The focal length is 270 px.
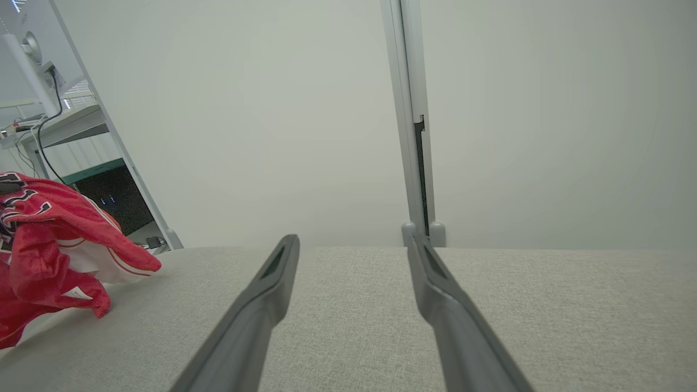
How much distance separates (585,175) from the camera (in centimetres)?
51.5

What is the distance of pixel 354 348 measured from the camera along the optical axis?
0.233 m

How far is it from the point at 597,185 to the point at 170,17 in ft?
3.453

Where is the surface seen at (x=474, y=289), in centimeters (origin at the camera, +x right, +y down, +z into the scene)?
(12.9, 7.4, 27.5)

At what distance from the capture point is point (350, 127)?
638 mm

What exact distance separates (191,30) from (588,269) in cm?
91.7

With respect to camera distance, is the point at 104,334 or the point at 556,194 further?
the point at 556,194

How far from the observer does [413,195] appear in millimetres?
664

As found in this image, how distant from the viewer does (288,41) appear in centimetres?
59.7

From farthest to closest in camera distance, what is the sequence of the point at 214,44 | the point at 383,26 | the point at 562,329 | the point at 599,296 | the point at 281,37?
the point at 214,44, the point at 281,37, the point at 383,26, the point at 599,296, the point at 562,329

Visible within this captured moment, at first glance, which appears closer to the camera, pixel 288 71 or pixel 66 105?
pixel 288 71

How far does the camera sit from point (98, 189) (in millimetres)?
1539

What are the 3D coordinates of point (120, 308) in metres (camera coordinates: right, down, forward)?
(-0.332, 0.132, 0.379)

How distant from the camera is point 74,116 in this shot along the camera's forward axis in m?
0.980

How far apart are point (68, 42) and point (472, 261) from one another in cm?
127.1

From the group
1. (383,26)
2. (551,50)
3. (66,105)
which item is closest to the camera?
(551,50)

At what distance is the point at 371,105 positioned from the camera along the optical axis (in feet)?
1.968

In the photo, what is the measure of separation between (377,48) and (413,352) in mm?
564

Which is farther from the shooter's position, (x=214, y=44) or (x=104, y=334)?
(x=214, y=44)

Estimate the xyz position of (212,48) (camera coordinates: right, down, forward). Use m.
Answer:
(-0.342, -0.428, 0.662)

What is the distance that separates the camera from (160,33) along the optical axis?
0.685 meters

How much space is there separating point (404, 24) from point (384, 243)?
0.507 metres

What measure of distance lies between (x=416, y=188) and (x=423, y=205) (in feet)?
0.169
